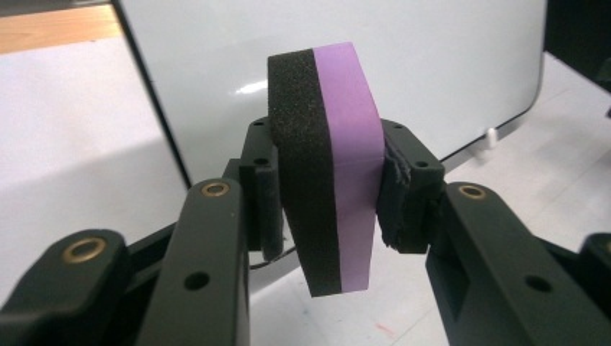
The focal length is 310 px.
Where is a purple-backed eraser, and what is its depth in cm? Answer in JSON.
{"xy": [353, 118], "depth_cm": 9.4}
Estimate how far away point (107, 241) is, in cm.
6.1
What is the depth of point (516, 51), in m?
0.31
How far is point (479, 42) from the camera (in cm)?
27.4
